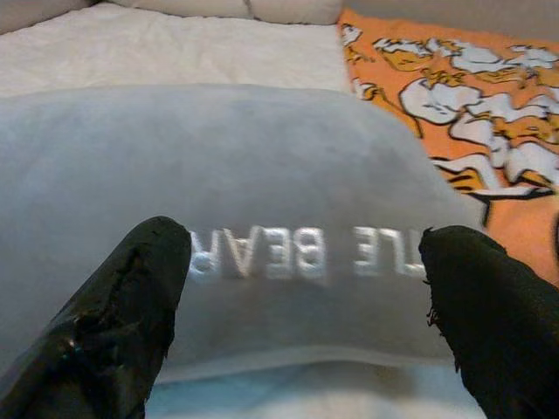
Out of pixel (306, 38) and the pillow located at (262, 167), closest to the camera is the pillow located at (262, 167).
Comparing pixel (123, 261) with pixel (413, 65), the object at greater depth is pixel (413, 65).
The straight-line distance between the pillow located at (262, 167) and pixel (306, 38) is 0.784 m.
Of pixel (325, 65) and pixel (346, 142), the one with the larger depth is pixel (325, 65).
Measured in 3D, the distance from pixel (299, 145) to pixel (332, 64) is 0.621 m.
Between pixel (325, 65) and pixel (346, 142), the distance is 0.593 m.
